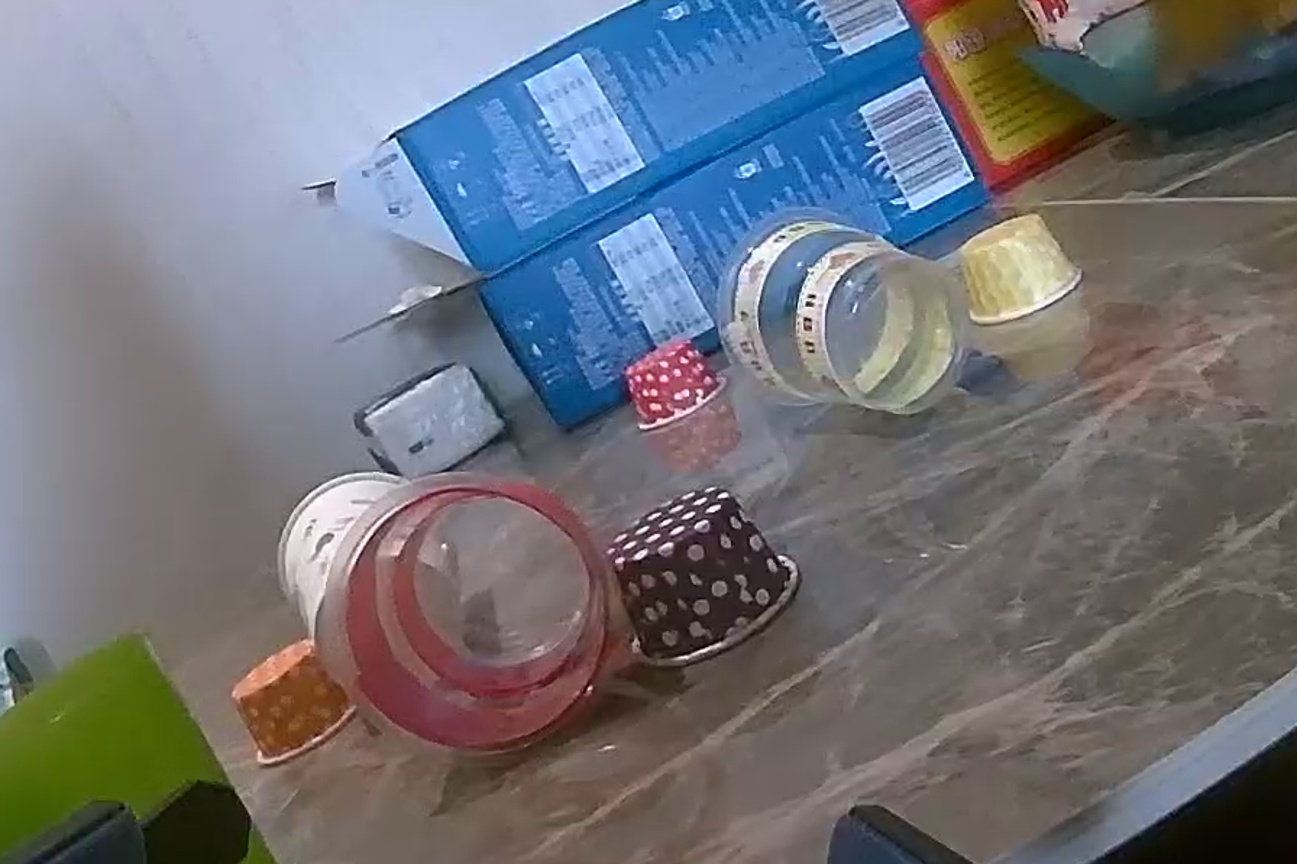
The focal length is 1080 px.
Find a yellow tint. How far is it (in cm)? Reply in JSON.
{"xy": [848, 308], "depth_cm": 32.9}
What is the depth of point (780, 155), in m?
0.585
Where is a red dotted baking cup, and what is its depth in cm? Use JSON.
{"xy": [675, 387], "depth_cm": 51.7}
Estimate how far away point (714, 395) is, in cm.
51.2
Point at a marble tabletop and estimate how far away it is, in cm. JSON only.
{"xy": [1152, 518], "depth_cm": 19.9}
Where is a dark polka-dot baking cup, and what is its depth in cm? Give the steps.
Location: (704, 576)
Edge pixels: (626, 618), (764, 537)
Apparent span = sqrt((764 - 626)^2 + (618 - 537)^2) = 160 px
Actual span: about 4.2 cm
Depth = focal length * actual span / apparent span = 1080 * 4.2 / 160 = 28.4 cm
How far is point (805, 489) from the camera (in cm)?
33.4
